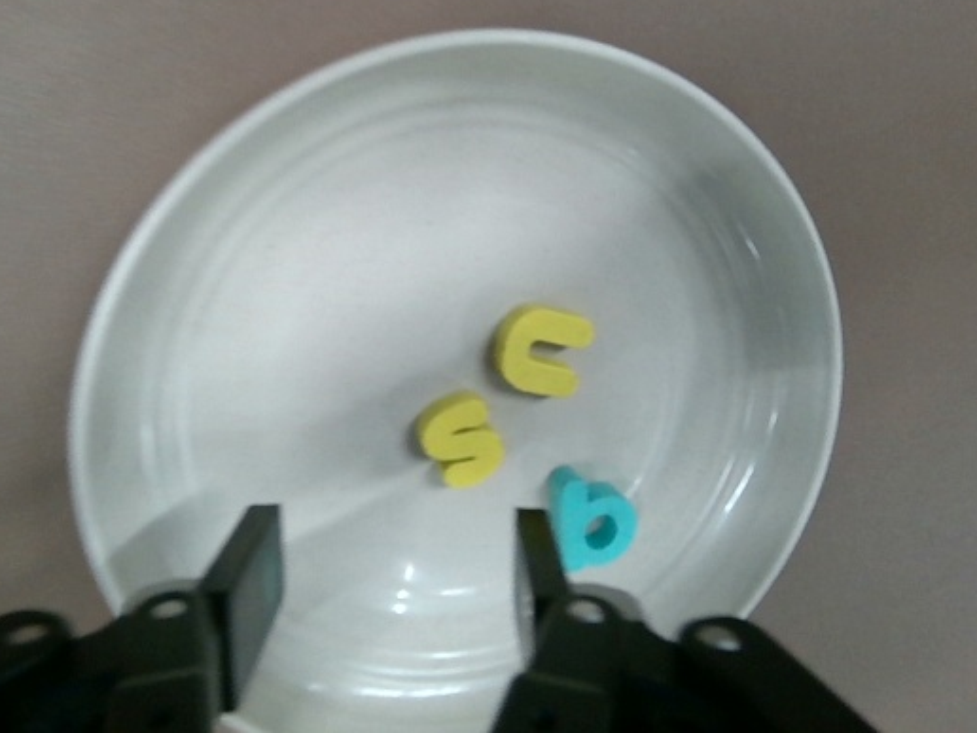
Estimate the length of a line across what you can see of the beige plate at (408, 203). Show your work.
Actual span: about 19.5 cm
Opposite edges: (83, 542), (810, 220)
Span in pixels = sqrt((810 - 83)^2 + (542 - 220)^2) = 795 px
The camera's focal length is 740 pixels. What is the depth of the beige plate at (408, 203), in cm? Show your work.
Depth = focal length * actual span / span in pixels = 740 * 19.5 / 795 = 18.2 cm
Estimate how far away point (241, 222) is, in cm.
17.3
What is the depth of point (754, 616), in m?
0.250
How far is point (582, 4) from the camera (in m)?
0.193
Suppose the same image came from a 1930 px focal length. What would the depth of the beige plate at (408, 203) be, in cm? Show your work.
Depth = focal length * actual span / span in pixels = 1930 * 19.5 / 795 = 47.3 cm
